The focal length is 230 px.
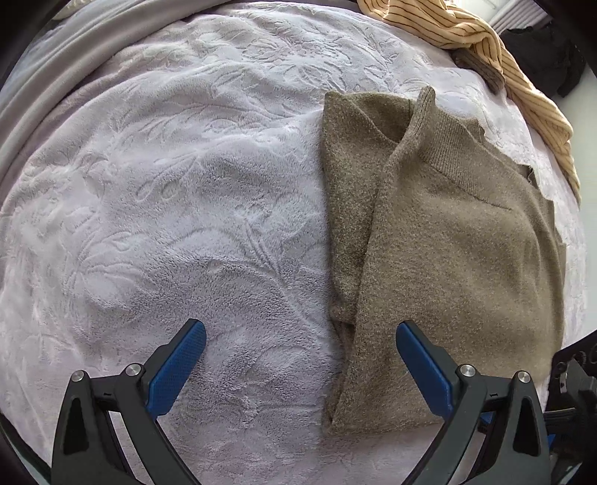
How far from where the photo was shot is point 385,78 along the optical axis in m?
0.191

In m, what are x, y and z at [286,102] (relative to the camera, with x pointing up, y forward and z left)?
(0.128, 0.166, 0.011)

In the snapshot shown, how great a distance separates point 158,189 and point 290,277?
0.116 m

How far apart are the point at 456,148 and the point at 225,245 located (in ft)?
0.775

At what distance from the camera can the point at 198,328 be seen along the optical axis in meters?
0.109

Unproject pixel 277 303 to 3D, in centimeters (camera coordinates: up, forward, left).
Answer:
(-3.2, 14.3, 1.3)

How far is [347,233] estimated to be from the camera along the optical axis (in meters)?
0.151

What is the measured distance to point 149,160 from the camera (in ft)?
0.470

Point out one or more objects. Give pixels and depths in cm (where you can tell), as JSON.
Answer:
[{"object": "brown knit sweater", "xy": [440, 239], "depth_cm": 16.0}, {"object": "yellow striped garment", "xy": [481, 49]}, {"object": "pale lilac fleece blanket", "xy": [168, 209], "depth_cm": 14.3}, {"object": "grey sheet", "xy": [49, 101]}]

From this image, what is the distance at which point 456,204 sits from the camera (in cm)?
17.2

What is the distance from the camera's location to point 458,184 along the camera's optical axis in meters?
0.177

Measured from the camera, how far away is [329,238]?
0.511ft

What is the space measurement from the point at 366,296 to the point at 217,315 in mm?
96

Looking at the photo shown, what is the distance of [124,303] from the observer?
124mm

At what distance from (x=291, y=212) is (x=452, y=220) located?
137 millimetres

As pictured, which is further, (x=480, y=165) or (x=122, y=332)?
(x=480, y=165)
